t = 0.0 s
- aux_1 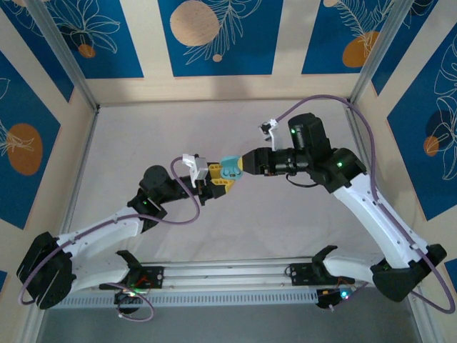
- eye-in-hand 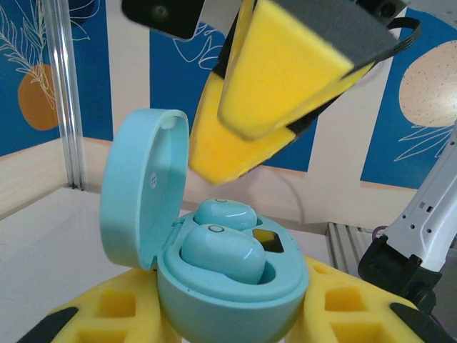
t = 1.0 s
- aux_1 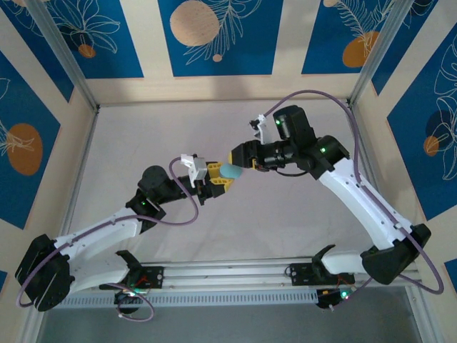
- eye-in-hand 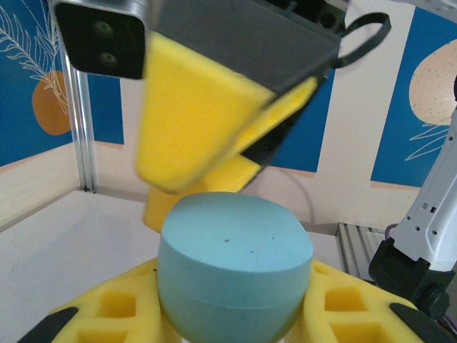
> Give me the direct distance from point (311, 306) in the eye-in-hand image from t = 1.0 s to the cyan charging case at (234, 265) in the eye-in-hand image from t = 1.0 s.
21 millimetres
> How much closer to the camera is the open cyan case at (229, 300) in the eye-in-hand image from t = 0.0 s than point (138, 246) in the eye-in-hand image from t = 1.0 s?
521 millimetres
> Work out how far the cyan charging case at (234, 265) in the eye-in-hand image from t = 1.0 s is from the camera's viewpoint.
61 millimetres
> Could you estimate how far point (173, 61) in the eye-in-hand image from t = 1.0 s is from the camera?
69 millimetres
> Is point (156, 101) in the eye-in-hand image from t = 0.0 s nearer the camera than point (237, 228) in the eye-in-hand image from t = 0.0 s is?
No
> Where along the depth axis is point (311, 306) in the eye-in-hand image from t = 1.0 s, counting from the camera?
64 millimetres
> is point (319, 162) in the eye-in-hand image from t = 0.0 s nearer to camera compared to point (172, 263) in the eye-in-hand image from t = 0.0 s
No
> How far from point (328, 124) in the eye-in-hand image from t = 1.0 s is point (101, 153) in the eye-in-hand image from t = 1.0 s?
632 millimetres
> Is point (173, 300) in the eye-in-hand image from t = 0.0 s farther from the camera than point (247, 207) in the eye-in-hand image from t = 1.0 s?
No
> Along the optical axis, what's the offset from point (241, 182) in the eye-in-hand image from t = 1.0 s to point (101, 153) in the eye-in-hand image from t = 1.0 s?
686 millimetres
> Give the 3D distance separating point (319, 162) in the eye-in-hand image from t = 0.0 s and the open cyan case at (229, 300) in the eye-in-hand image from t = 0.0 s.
656 millimetres
